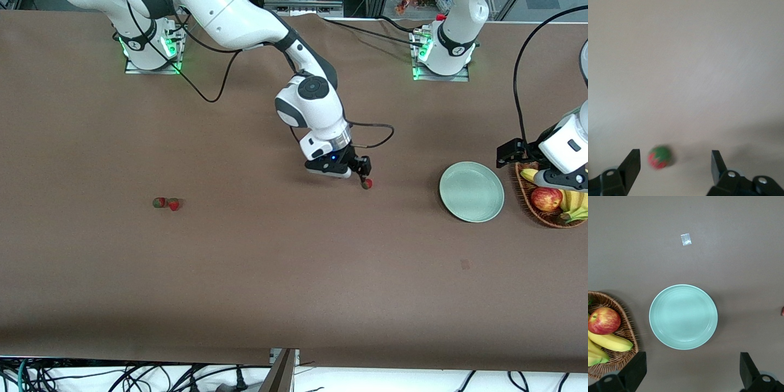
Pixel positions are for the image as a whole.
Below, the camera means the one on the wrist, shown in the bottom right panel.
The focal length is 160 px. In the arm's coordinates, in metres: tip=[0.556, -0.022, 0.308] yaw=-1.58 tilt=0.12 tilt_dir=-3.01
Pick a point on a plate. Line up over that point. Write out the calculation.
Plate: pixel (683, 317)
Spot straight below the gripper: (698, 295)
Error right in the image ≈ -0.045 m
Error up in the image ≈ -0.065 m
Image right, in the arm's axes = (cos(yaw), sin(yaw)) = (cos(-1.58), sin(-1.58)) = (-0.009, -1.000)
Image up, in the arm's axes = (-sin(yaw), cos(yaw)) = (1.000, -0.009)
Move = error right · image right + error up · image up = -0.045 · (-0.009, -1.000) + (-0.065) · (1.000, -0.009) = (-0.065, 0.046) m
Goal = tip + move = (0.556, -0.022) + (-0.065, 0.046) = (0.491, 0.024) m
Distance to move = √((-0.065)² + 0.046²) = 0.080 m
Already lined up (within 0.02 m)? 0.080 ≥ 0.02, so no
